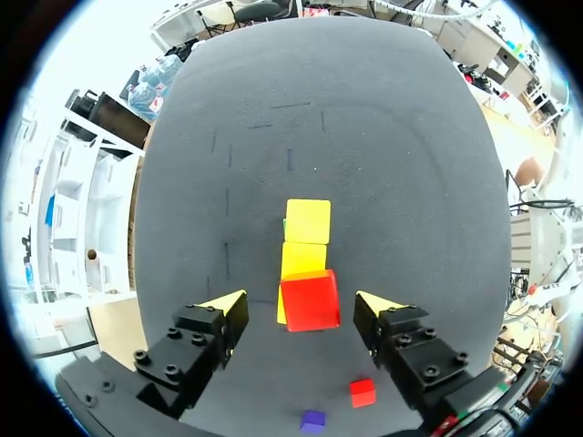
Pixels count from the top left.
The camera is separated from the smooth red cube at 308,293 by 10.8 cm.
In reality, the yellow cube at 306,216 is 3.0 cm wide.
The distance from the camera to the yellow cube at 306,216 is 13.3 cm.
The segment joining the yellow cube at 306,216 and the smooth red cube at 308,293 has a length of 5.3 cm.
